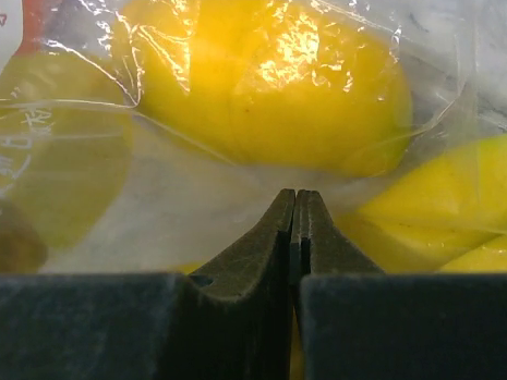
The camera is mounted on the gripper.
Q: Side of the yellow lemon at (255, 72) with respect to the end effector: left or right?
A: Left, no doubt.
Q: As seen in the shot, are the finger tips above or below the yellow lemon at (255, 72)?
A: The finger tips appear below the yellow lemon at (255, 72) in the shot.
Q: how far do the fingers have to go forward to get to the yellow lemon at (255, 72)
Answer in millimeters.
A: Something like 25 mm.
